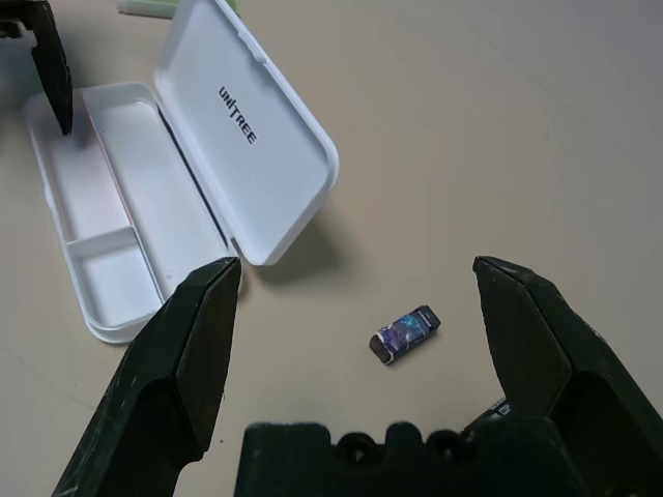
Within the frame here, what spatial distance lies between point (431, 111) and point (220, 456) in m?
0.336

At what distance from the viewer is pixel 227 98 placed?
0.857 feet

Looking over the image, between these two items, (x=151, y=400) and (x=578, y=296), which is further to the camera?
(x=578, y=296)

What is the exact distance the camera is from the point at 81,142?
0.927ft

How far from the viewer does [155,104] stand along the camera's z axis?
313 millimetres

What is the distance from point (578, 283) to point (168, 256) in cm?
28.9

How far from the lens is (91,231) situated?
0.809ft

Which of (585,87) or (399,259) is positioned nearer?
(399,259)

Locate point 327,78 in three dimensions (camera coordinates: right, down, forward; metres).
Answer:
(0.002, -0.161, 0.386)

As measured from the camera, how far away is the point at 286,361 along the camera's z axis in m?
0.227

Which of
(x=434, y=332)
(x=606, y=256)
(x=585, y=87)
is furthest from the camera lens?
(x=585, y=87)

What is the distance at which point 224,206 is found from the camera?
10.31 inches

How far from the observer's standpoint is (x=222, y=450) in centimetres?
19.7

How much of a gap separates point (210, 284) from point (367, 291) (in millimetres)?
174

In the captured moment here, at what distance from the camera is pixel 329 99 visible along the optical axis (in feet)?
1.207

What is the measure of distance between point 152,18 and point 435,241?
33.9 cm

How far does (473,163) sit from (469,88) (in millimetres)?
117

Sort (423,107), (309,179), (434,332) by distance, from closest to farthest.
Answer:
(309,179) < (434,332) < (423,107)

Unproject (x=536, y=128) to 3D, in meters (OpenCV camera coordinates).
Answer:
(0.210, -0.119, 0.405)

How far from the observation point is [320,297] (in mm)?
253

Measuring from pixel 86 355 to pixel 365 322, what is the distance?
0.154 metres

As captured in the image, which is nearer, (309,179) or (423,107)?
(309,179)

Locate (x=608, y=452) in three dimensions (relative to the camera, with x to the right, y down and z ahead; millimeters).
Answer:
(48, 35, 69)
